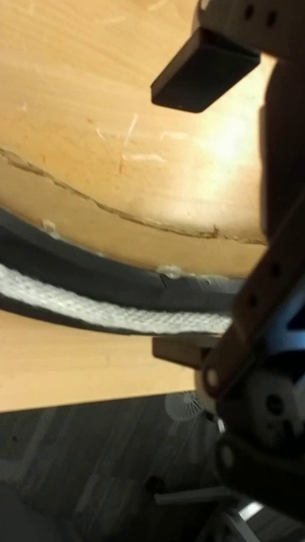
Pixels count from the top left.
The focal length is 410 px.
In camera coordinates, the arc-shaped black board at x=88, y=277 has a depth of 29 centimeters.
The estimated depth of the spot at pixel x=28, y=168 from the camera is 28 centimeters.
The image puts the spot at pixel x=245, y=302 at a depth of 9 centimeters.
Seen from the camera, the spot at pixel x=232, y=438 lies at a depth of 10 centimeters.
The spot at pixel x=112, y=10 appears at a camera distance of 34 centimeters.
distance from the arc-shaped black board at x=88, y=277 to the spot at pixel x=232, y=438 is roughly 21 centimeters
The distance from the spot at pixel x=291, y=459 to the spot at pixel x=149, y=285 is 24 centimeters.
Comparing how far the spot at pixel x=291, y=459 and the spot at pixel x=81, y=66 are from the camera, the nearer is the spot at pixel x=291, y=459.
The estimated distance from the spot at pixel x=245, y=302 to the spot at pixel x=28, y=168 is 23 centimeters.
